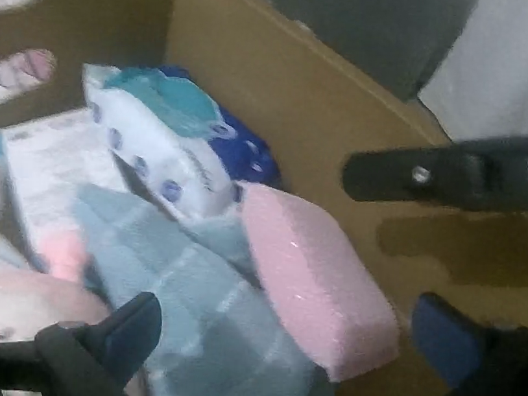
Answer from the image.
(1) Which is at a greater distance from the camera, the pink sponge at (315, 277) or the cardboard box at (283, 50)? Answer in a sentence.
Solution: Of the pink sponge at (315, 277) and the cardboard box at (283, 50), the more remote from the camera is the cardboard box.
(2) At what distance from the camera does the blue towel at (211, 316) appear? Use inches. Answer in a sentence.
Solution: The blue towel at (211, 316) sits 7.7 inches from the camera.
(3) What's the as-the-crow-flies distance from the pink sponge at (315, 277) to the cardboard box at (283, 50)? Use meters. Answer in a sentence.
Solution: As the crow flies, the pink sponge at (315, 277) to the cardboard box at (283, 50) is 0.125 meters.
